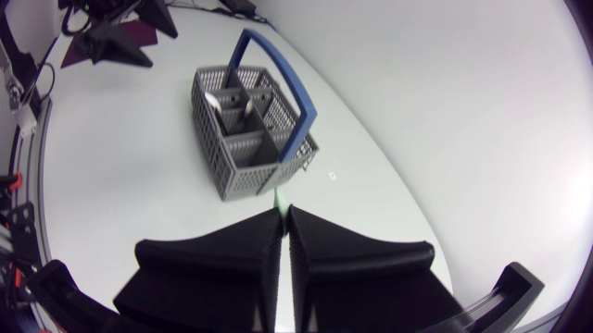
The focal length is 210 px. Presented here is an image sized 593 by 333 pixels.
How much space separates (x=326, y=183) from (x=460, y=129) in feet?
1.366

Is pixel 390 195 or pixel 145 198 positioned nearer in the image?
pixel 145 198

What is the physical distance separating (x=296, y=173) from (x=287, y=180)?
0.158 ft

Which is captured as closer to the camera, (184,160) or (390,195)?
(184,160)

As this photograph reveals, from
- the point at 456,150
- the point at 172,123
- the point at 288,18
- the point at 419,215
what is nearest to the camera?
the point at 172,123

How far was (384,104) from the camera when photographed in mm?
610

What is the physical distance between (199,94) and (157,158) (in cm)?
14.0

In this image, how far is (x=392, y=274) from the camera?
3.9 centimetres

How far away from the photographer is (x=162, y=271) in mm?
38

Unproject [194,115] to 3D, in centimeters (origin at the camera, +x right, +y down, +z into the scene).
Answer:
(-18.2, -7.9, 37.6)

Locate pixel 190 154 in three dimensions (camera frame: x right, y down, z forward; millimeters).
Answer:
(-183, -4, 367)

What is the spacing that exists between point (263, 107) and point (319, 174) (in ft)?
0.636

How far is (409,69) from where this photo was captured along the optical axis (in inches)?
20.15

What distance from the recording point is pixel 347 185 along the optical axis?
491mm

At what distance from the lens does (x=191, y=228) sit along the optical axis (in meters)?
0.295

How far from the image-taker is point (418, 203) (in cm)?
59.4

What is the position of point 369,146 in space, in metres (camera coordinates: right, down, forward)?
(0.253, -0.029, 0.624)

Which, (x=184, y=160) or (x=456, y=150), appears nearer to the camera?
(x=184, y=160)

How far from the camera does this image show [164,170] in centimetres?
32.7

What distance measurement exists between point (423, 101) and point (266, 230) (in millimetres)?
623

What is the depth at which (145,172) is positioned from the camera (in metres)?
0.307

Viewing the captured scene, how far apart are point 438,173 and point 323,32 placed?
0.637 metres

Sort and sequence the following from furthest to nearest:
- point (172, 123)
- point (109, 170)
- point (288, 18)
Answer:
point (288, 18) → point (172, 123) → point (109, 170)
